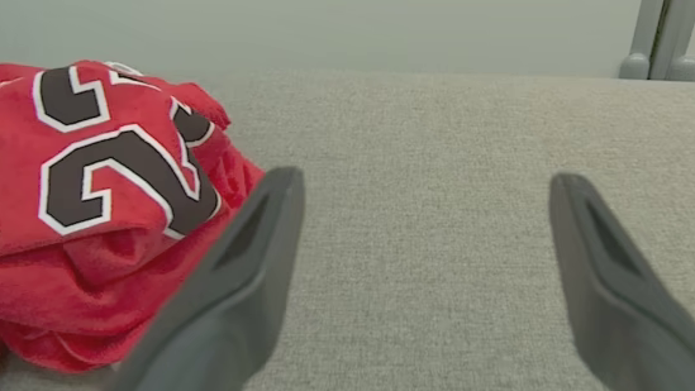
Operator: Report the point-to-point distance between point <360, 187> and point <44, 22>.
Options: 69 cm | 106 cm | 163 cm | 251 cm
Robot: 69 cm
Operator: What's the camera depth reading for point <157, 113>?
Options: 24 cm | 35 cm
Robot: 24 cm
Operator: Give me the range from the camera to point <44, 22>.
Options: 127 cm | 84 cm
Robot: 84 cm
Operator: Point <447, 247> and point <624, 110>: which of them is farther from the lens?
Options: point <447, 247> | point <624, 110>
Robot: point <624, 110>
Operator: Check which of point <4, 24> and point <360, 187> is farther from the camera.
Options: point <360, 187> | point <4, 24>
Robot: point <4, 24>
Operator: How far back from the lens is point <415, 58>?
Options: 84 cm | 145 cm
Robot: 84 cm
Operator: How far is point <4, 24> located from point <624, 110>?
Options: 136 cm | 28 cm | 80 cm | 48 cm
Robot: 80 cm
